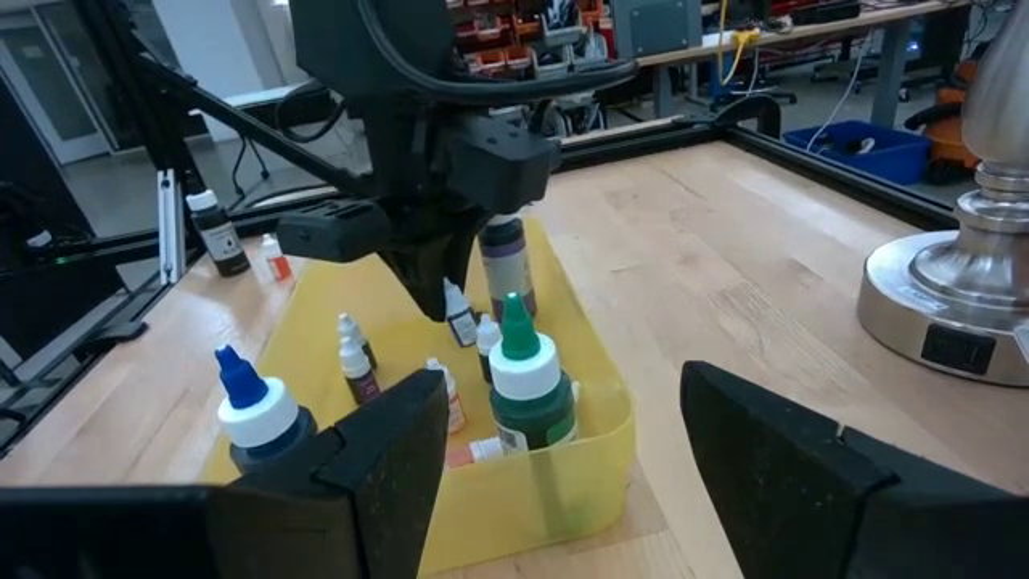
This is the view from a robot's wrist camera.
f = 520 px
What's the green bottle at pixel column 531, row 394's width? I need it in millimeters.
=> I'd estimate 25 millimeters.
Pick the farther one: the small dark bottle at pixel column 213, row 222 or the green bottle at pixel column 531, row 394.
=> The small dark bottle lies farther out.
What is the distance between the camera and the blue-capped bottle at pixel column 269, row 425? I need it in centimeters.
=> That's 20.7 centimeters.
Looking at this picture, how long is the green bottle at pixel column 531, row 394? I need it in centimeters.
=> Roughly 6.0 centimeters.
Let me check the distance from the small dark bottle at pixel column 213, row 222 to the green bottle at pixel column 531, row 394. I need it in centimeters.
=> The distance is about 50.1 centimeters.
